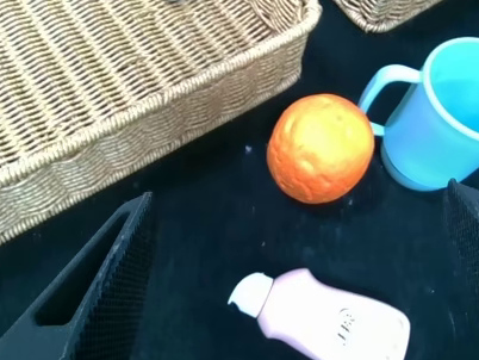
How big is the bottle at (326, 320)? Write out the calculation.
Actual span ≈ 11.3 cm
Endpoints: (243, 279), (403, 359)
Span in the image = sqrt((403 - 243)^2 + (359 - 279)^2) = 179 px
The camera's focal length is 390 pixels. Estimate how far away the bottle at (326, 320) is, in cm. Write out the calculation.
Distance = focal length * actual span / span in the image = 390 * 11.3 / 179 = 24.6 cm
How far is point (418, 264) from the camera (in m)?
0.294
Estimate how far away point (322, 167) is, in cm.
24.4
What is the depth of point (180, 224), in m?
0.282
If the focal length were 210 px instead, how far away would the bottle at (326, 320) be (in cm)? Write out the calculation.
Distance = focal length * actual span / span in the image = 210 * 11.3 / 179 = 13.3 cm
